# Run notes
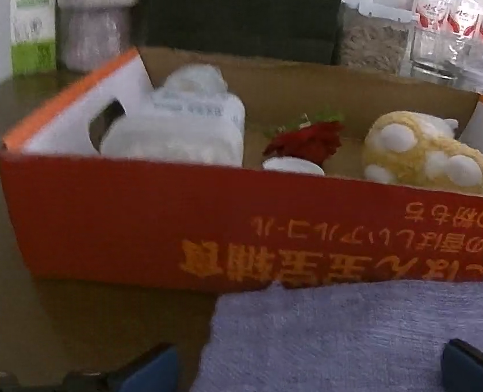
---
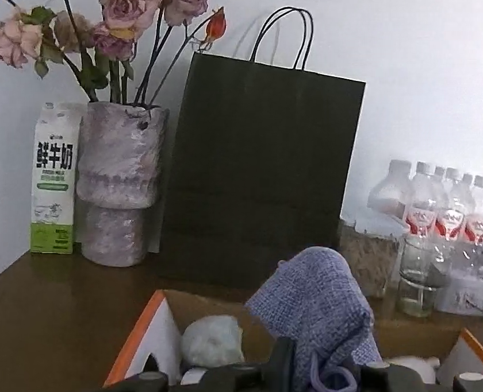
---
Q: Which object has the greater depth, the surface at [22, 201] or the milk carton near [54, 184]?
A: the surface at [22, 201]
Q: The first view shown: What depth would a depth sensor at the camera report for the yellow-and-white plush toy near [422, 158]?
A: 27.5 cm
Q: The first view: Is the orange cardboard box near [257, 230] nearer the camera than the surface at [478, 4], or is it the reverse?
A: the orange cardboard box near [257, 230]
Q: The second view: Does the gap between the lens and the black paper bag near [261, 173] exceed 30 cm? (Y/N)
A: Y
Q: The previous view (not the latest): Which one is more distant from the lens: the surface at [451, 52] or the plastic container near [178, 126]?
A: the surface at [451, 52]
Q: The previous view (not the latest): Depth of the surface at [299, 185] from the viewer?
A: 16.9 cm
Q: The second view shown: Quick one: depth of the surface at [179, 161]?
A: 61.3 cm
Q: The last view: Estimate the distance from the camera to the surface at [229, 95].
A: 60.3 cm
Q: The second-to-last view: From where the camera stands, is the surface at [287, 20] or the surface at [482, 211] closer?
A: the surface at [482, 211]
